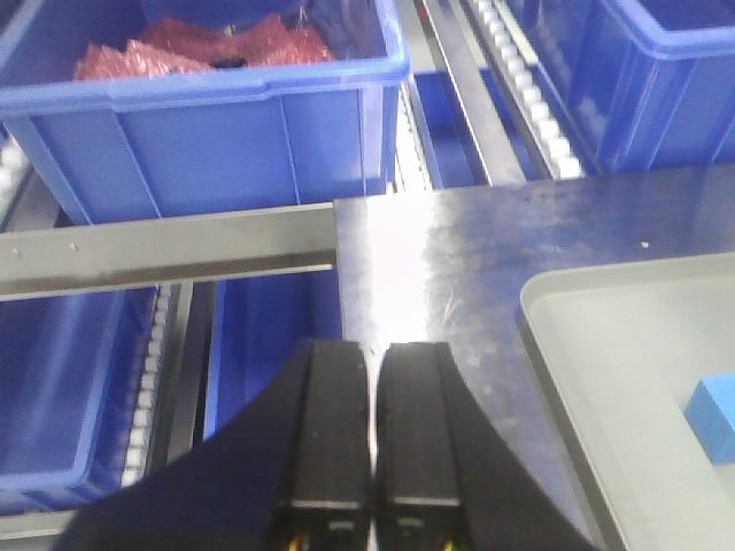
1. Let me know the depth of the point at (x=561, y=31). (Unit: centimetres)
61.7
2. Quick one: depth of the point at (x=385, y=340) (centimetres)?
40.3
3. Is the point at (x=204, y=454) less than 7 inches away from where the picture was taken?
yes
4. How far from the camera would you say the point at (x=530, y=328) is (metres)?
0.399
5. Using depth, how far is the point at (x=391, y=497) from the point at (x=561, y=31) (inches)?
25.2
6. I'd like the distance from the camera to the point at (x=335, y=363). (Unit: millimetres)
112
